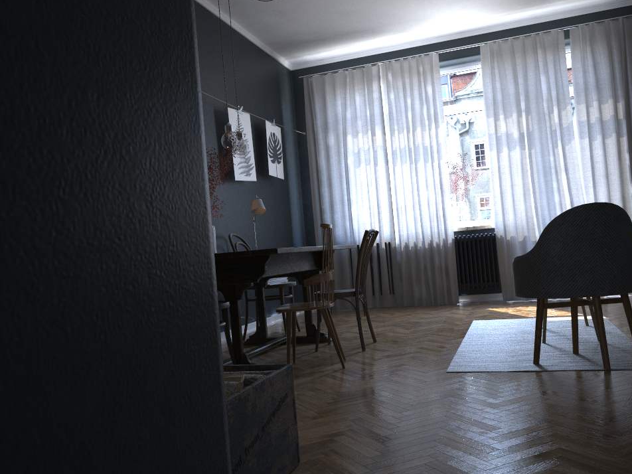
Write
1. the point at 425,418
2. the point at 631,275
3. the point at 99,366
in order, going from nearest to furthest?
1. the point at 99,366
2. the point at 425,418
3. the point at 631,275

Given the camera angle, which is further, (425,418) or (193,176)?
(425,418)

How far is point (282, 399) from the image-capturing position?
181cm

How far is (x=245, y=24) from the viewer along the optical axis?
584 cm

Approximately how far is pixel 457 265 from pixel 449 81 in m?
2.13

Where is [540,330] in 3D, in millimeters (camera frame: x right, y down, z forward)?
(1176, 492, 3072)

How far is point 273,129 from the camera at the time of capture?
20.5 feet

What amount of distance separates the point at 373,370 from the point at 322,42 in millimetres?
4347

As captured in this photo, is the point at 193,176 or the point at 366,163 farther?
the point at 366,163

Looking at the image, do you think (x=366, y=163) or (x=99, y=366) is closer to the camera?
(x=99, y=366)

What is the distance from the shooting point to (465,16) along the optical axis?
6103mm

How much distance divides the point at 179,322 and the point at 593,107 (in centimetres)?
587

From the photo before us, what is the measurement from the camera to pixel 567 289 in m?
2.89

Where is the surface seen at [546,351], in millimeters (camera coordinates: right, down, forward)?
(1332, 661, 3387)

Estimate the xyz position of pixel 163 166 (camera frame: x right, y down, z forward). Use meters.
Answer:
(-0.30, -0.14, 1.17)

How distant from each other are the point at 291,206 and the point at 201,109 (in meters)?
5.50

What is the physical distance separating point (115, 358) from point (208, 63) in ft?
15.2

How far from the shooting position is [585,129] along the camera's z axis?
19.7ft

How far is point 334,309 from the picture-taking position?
692 centimetres

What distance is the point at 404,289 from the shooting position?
6.56 metres

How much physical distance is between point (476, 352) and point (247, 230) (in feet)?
9.16

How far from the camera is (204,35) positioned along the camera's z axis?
520 cm

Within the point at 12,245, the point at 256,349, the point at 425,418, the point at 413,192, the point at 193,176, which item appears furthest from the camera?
the point at 413,192
